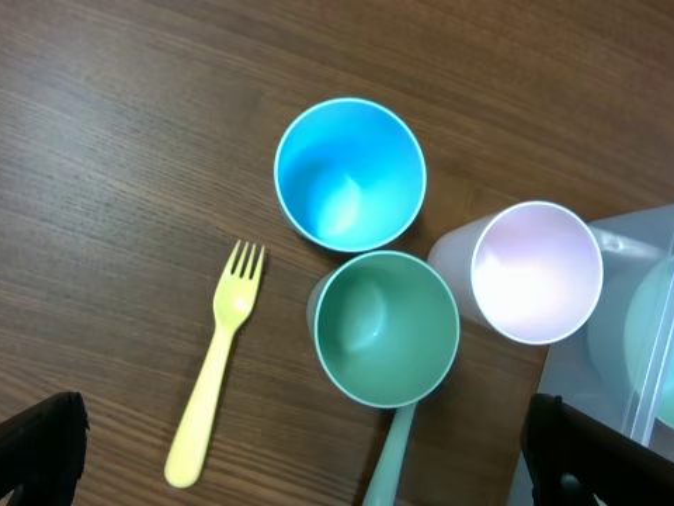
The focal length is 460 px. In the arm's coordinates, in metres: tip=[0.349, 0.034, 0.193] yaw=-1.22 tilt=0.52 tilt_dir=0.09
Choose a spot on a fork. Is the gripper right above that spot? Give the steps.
Fork: at (239, 281)
Spot straight below the gripper: (260, 318)
Gap right in the picture ≈ -0.015 m
Gap up in the picture ≈ 0.024 m
Picture right, in the arm's axes = (cos(yaw), sin(yaw)) = (cos(-1.22), sin(-1.22)) = (0.344, -0.939)
Picture up, in the arm's axes = (-sin(yaw), cos(yaw)) = (0.939, 0.344)
Move = gap right · picture right + gap up · picture up = -0.015 · (0.344, -0.939) + 0.024 · (0.939, 0.344) = (0.017, 0.022) m
Goal = tip + move = (0.349, 0.034) + (0.017, 0.022) = (0.366, 0.056) m
Distance to move = √(0.017² + 0.022²) = 0.028 m
Lined up (within 0.02 m)? 0.028 ≥ 0.02, so no
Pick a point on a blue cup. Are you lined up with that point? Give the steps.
Blue cup: at (351, 176)
Spot straight below the gripper: (260, 318)
Gap right in the picture ≈ 0.059 m
Gap up in the picture ≈ 0.094 m
Picture right, in the arm's axes = (cos(yaw), sin(yaw)) = (cos(-1.22), sin(-1.22)) = (0.344, -0.939)
Picture up, in the arm's axes = (-sin(yaw), cos(yaw)) = (0.939, 0.344)
Move = gap right · picture right + gap up · picture up = 0.059 · (0.344, -0.939) + 0.094 · (0.939, 0.344) = (0.109, -0.023) m
Goal = tip + move = (0.349, 0.034) + (0.109, -0.023) = (0.458, 0.011) m
Distance to move = √(0.109² + (-0.023)²) = 0.111 m
Lined up (within 0.02 m)? 0.111 ≥ 0.02, so no
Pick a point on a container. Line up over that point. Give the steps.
Container: at (653, 241)
Spot straight below the gripper: (260, 318)
Gap right in the picture ≈ 0.223 m
Gap up in the picture ≈ 0.050 m
Picture right, in the arm's axes = (cos(yaw), sin(yaw)) = (cos(-1.22), sin(-1.22)) = (0.344, -0.939)
Picture up, in the arm's axes = (-sin(yaw), cos(yaw)) = (0.939, 0.344)
Move = gap right · picture right + gap up · picture up = 0.223 · (0.344, -0.939) + 0.050 · (0.939, 0.344) = (0.124, -0.192) m
Goal = tip + move = (0.349, 0.034) + (0.124, -0.192) = (0.473, -0.158) m
Distance to move = √(0.124² + (-0.192)²) = 0.229 m
Lined up already (within 0.02 m)? 0.229 ≥ 0.02, so no
